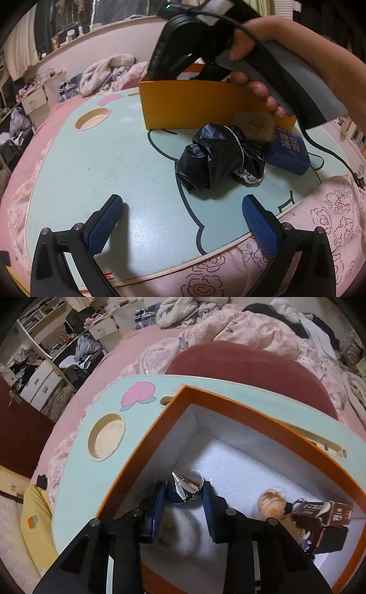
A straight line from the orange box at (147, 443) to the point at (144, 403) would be 119 millimeters long.
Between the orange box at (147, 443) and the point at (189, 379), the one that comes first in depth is the orange box at (147, 443).
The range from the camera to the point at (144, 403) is 189 millimeters.
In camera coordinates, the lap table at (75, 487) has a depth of 172 millimeters.
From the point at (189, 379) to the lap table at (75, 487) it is 243 millimeters.
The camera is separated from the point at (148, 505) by 86 millimeters.
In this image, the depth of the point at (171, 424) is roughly 106 millimeters.
